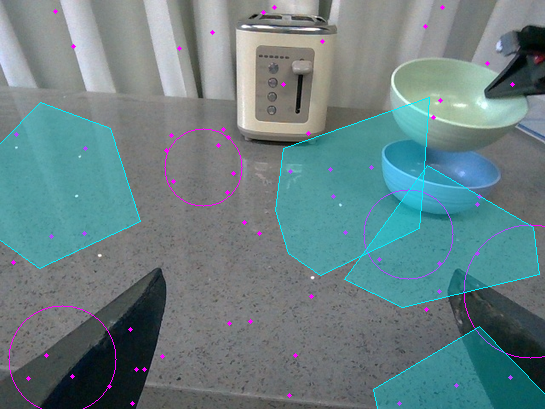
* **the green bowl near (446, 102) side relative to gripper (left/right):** Right
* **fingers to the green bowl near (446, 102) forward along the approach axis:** 0.381 metres
